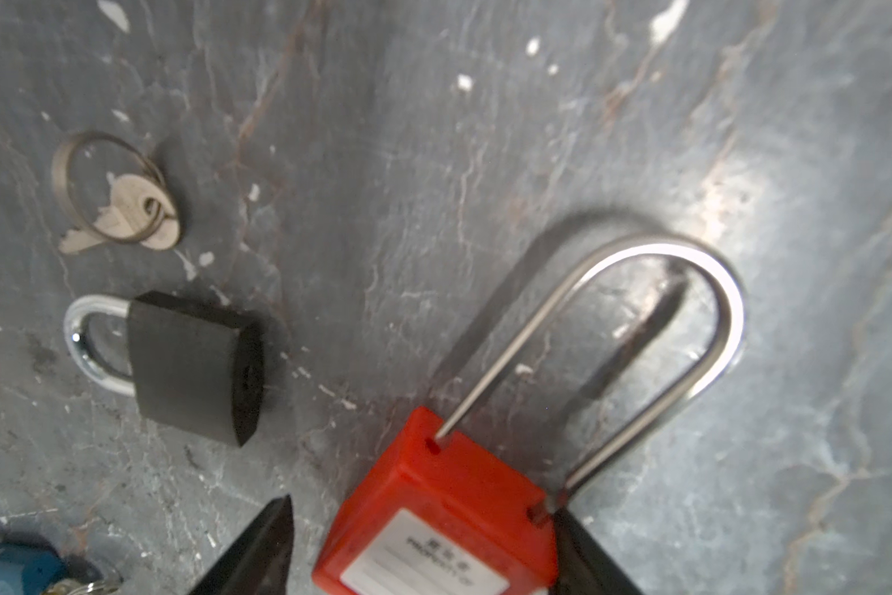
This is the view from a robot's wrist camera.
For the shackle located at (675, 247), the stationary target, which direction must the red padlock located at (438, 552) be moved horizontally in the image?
right

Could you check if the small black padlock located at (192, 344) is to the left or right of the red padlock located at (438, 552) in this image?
left

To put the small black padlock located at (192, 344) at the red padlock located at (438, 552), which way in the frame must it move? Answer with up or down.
down

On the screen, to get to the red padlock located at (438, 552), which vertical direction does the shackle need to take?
down

